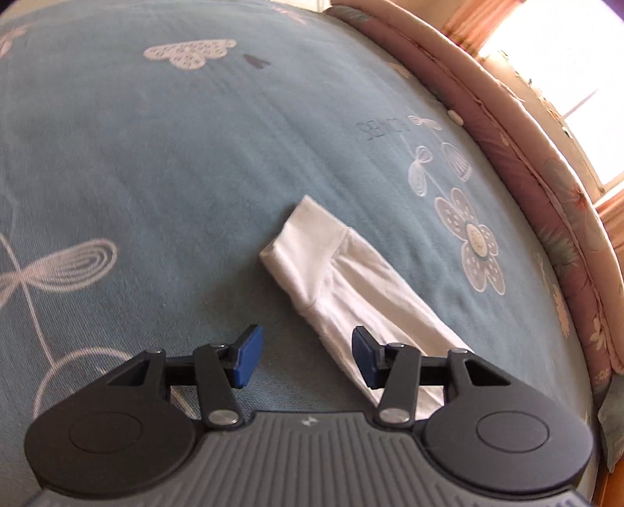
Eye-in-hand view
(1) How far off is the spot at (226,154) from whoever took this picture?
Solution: Roughly 8.5 in.
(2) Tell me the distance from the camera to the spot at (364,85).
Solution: 16.7 in.
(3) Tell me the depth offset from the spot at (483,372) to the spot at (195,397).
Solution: Looks like 2.2 in.
